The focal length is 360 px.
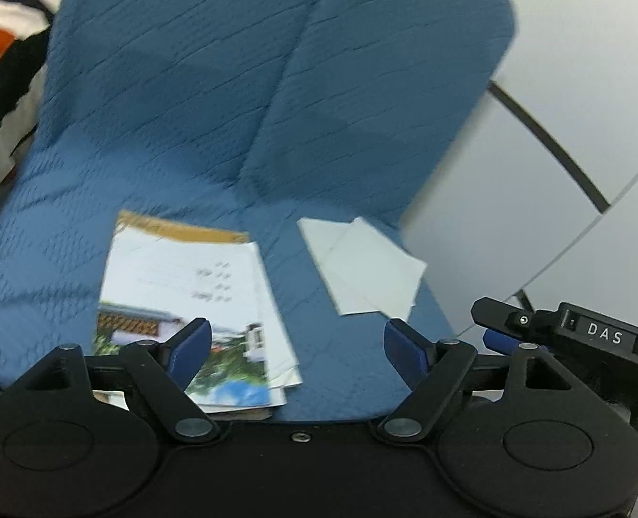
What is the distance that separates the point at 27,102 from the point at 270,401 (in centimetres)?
55.3

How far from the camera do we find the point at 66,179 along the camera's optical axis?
42.9 cm

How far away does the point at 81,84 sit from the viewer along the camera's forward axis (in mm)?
403

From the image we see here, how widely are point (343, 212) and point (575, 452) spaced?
677 millimetres

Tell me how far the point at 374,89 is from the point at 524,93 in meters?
0.337

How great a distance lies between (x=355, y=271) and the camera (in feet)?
2.041

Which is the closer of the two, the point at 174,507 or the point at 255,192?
the point at 174,507

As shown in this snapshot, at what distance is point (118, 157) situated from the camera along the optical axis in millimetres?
505

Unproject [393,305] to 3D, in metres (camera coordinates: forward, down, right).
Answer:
(0.609, 0.081, 0.128)

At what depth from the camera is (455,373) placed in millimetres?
84

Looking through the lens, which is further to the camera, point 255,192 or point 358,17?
point 255,192

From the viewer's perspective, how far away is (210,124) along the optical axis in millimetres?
529

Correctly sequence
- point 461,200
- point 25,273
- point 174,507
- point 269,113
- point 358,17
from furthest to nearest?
point 461,200 > point 269,113 > point 358,17 > point 25,273 > point 174,507

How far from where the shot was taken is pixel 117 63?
406mm

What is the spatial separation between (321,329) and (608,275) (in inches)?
20.47

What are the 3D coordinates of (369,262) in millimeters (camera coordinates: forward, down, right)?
(655, 7, 92)

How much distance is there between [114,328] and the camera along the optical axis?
30.6cm

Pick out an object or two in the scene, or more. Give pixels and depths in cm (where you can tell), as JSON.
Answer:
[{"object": "black housing marked DAS", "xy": [603, 335]}, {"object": "pale wall panel", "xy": [565, 104], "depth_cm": 51.4}, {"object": "blue seat cushion", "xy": [350, 376], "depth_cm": 47.8}]
